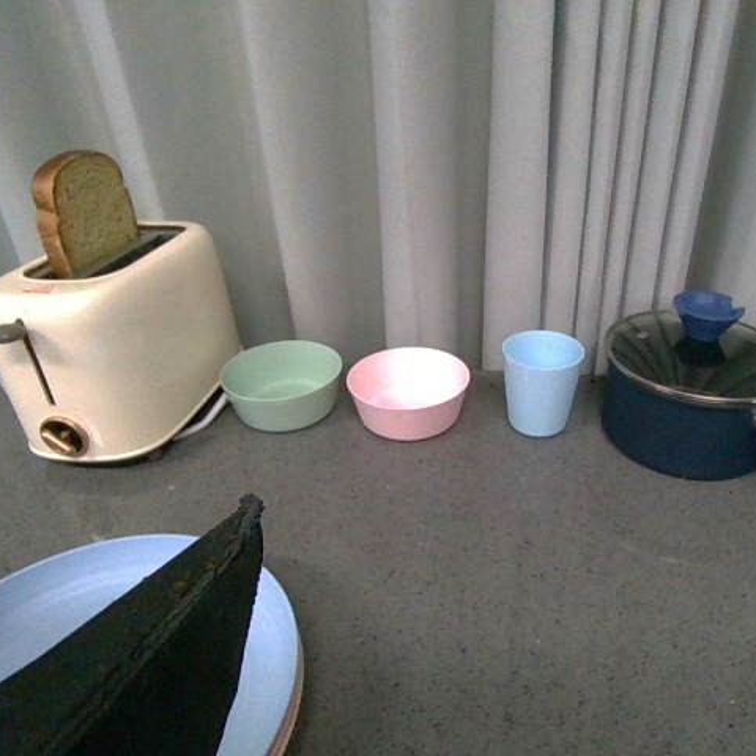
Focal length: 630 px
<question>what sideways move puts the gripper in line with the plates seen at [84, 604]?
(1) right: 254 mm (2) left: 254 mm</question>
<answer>2</answer>
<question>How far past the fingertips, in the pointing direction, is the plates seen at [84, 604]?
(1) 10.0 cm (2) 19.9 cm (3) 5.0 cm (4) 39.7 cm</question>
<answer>2</answer>
